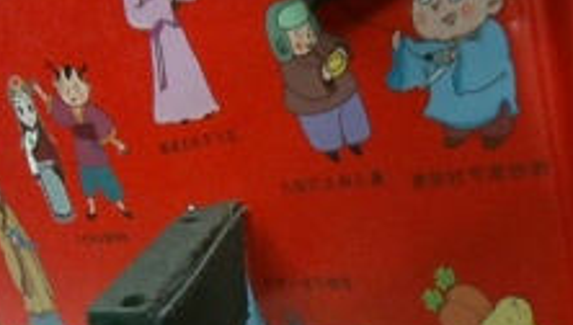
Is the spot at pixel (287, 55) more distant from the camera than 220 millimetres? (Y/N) N
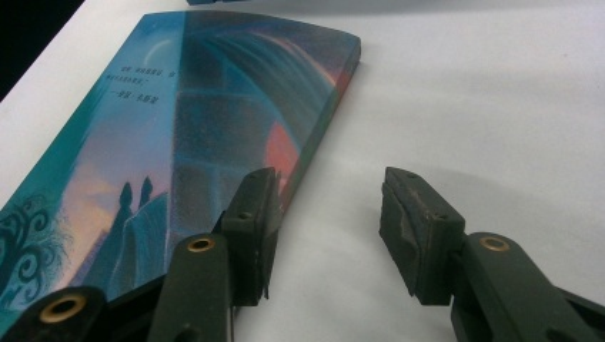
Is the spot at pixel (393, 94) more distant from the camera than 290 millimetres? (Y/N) N
